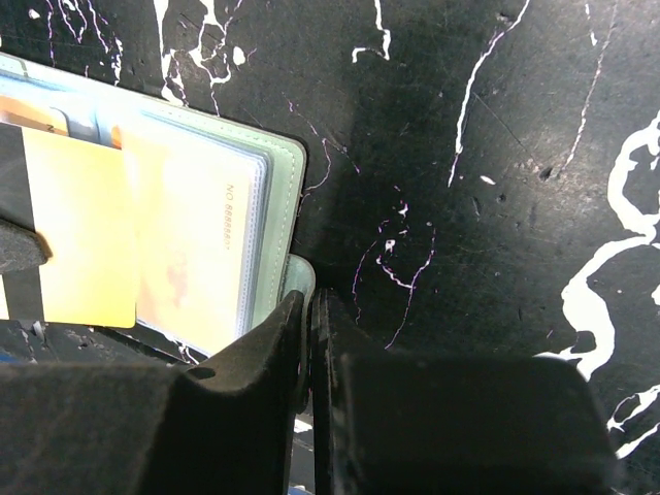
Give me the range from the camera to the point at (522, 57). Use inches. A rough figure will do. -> 4 in.
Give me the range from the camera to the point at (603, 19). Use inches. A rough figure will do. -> 4 in.
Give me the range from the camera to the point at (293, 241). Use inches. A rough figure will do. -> 6 in.
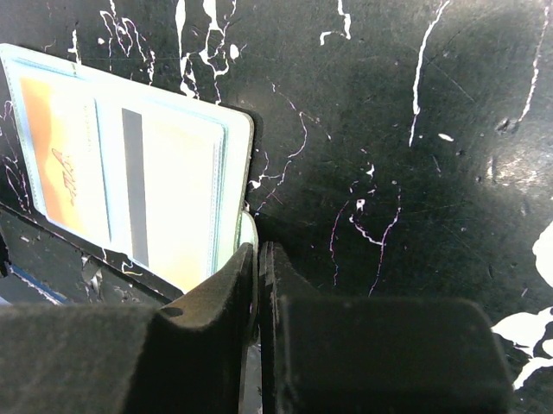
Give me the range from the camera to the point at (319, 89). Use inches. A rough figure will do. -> 5 in.
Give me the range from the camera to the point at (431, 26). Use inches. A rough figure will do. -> 4 in.
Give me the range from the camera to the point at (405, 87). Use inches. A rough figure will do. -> 4 in.
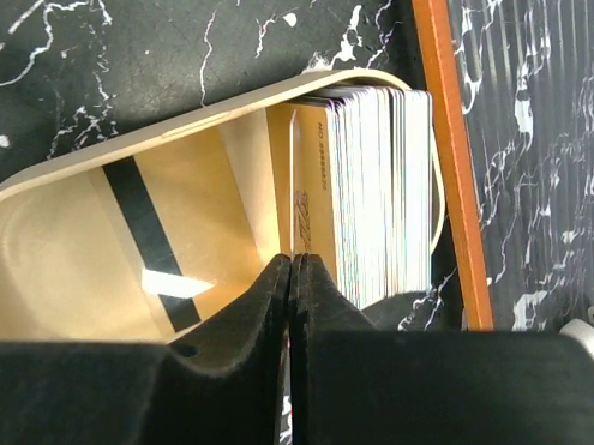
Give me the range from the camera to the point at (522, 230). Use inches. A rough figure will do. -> 12 in.
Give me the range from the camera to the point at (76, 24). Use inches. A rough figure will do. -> 7 in.
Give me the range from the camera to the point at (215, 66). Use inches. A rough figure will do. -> 8 in.
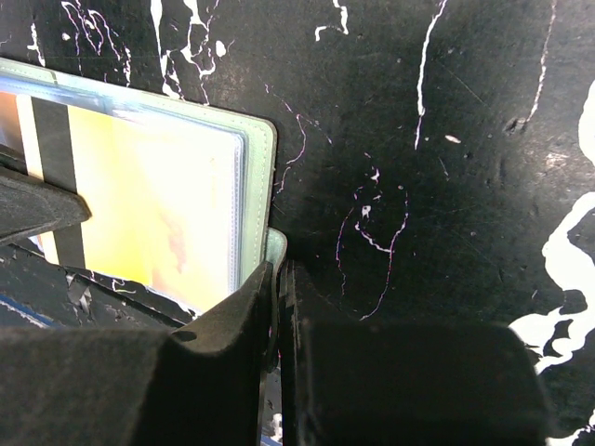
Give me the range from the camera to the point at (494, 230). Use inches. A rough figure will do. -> 4 in.
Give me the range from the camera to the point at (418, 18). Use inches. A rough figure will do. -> 4 in.
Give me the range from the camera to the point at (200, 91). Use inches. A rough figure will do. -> 5 in.
